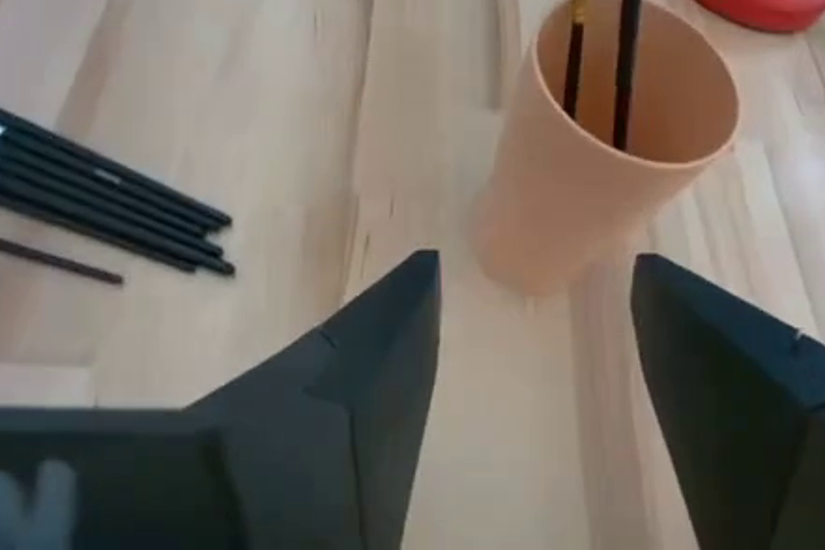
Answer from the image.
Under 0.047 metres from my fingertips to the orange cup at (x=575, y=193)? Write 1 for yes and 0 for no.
0
